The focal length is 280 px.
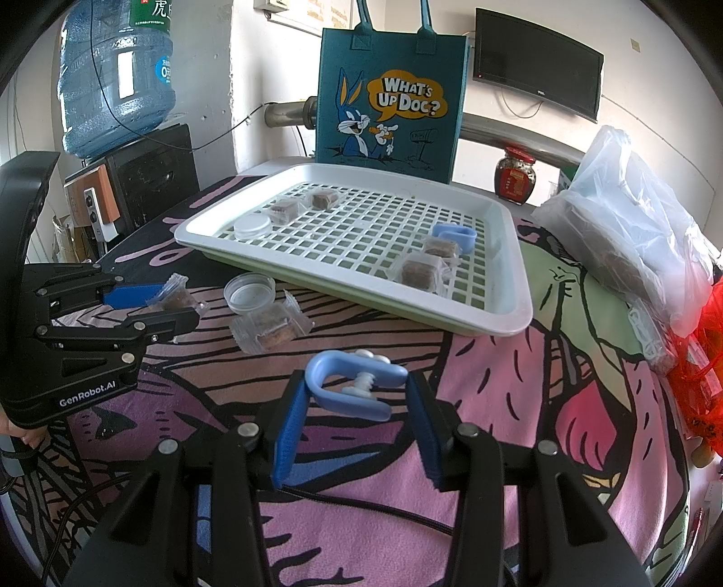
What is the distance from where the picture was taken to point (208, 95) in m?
0.39

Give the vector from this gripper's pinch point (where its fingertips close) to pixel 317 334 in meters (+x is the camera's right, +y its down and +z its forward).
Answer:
(-0.028, -0.017, 0.055)

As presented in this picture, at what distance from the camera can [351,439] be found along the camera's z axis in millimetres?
132

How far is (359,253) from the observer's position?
240mm

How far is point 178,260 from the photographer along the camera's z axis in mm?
245

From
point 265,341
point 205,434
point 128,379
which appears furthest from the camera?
point 265,341

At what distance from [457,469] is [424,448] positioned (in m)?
0.02

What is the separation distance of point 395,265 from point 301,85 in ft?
2.28

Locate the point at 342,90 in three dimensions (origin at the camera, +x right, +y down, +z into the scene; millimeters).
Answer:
(-26, -378, 380)

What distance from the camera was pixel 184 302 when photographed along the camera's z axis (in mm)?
169

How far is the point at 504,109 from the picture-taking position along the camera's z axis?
41.47 inches

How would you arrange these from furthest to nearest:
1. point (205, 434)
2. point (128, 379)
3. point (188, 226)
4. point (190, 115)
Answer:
point (190, 115), point (188, 226), point (205, 434), point (128, 379)

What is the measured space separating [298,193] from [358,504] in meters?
0.36

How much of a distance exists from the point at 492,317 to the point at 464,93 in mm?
390

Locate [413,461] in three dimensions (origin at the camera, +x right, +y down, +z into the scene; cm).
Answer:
(2.8, 7.9, 12.3)

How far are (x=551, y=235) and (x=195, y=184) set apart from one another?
678 millimetres

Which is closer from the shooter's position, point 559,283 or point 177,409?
point 177,409

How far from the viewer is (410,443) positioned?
0.13 metres

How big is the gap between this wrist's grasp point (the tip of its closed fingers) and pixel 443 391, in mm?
58

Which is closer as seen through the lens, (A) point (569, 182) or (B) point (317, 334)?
(B) point (317, 334)

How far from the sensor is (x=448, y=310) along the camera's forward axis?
15.6 cm

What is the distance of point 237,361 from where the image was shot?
6.44 inches

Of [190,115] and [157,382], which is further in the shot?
[190,115]

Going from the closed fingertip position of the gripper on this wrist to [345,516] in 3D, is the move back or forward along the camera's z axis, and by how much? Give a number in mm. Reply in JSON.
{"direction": "back", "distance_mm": 28}

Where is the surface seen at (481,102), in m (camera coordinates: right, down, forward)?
(0.663, -1.082, 1.078)

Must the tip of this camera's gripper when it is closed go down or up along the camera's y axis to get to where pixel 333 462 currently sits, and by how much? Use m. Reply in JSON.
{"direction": "down", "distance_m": 0.042}

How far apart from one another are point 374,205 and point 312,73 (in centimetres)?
63.8
